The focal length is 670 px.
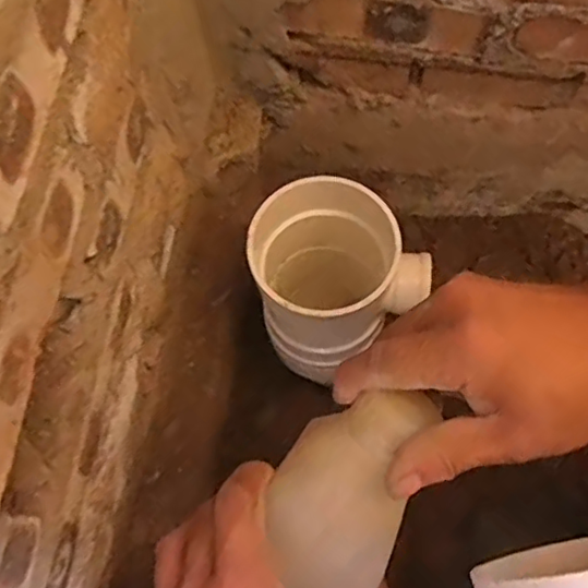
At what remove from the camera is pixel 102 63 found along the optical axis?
0.379 metres

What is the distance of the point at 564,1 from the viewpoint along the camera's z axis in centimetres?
45.4

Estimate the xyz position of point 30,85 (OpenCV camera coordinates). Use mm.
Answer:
(-120, -95, 310)

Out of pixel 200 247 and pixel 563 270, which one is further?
pixel 563 270

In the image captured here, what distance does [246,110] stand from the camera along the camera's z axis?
62.6 cm

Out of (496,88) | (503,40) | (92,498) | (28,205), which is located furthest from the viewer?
(496,88)

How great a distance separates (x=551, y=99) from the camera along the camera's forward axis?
1.838 ft

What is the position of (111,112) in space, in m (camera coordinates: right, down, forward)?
(-0.108, -0.109, 0.404)

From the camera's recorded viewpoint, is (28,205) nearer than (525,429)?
No

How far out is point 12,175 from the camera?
0.306m

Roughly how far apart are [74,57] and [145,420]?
0.291 meters

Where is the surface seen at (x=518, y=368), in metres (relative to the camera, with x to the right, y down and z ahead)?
(0.095, 0.031, 0.277)

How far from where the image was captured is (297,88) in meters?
0.597

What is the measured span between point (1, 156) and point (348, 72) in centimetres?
35.1

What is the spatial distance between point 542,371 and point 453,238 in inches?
18.50

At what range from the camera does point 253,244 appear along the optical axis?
0.524m

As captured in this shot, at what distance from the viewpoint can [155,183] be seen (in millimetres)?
509

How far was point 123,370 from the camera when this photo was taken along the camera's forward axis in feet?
1.583

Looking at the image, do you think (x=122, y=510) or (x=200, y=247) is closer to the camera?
(x=122, y=510)

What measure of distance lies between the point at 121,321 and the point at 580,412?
31.1cm

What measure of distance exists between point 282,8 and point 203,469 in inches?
15.82

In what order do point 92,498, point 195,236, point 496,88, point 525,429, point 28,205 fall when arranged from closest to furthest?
point 525,429 → point 28,205 → point 92,498 → point 496,88 → point 195,236

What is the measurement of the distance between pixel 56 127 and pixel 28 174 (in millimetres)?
35
